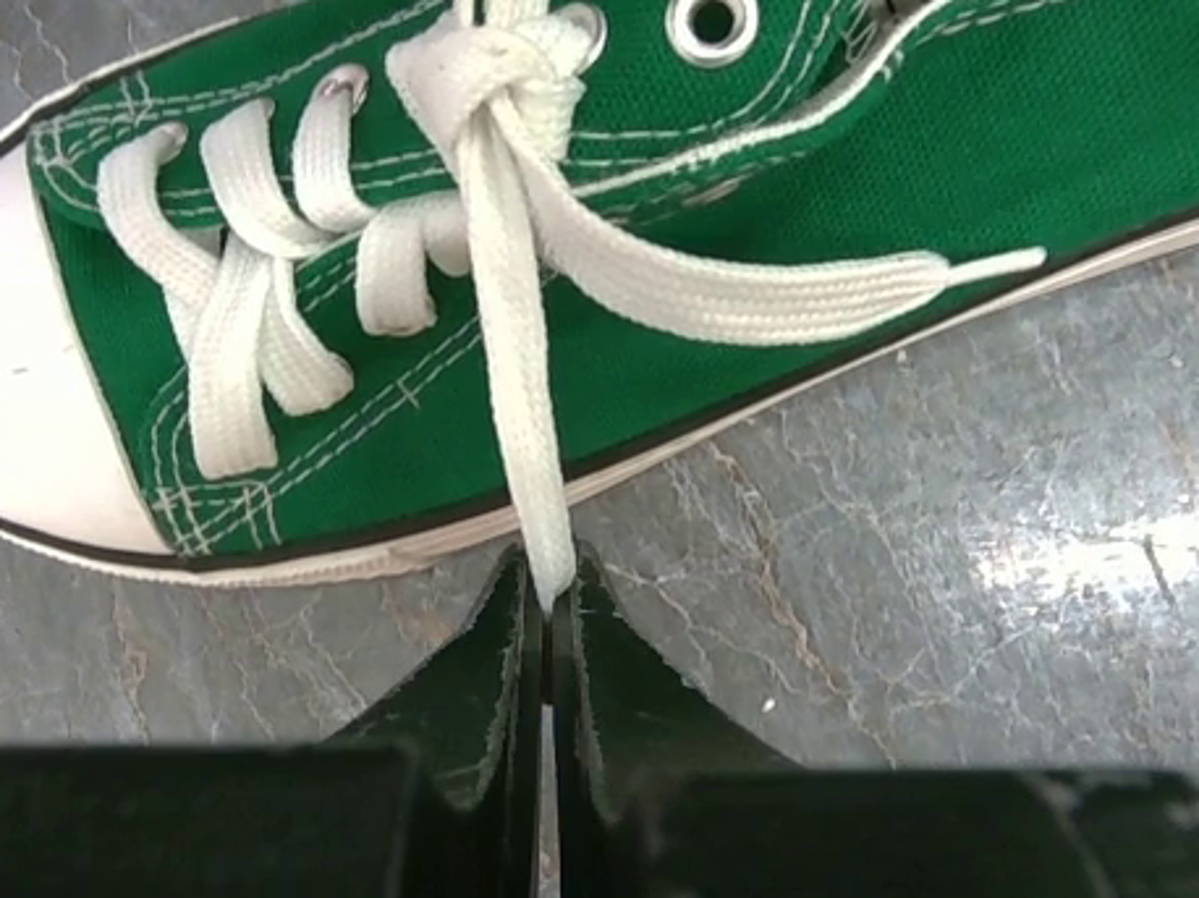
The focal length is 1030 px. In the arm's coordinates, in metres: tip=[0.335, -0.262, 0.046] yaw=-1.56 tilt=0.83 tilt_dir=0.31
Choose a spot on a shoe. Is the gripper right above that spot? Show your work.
Shoe: pixel (367, 276)
Where the gripper would land: (615, 525)
Gap right in the image ≈ -0.016 m
Gap up in the image ≈ 0.041 m
Image right, in the arm's axes = (cos(yaw), sin(yaw)) = (cos(-1.56), sin(-1.56)) = (0.011, -1.000)
Image up, in the arm's axes = (-sin(yaw), cos(yaw)) = (1.000, 0.011)
Move = gap right × image right + gap up × image up = -0.016 × (0.011, -1.000) + 0.041 × (1.000, 0.011) = (0.041, 0.016) m
Goal = tip + move = (0.335, -0.262) + (0.041, 0.016) = (0.376, -0.246) m
Distance to move = √(0.041² + 0.016²) = 0.044 m
Lined up (within 0.02 m)? 0.044 ≥ 0.02, so no
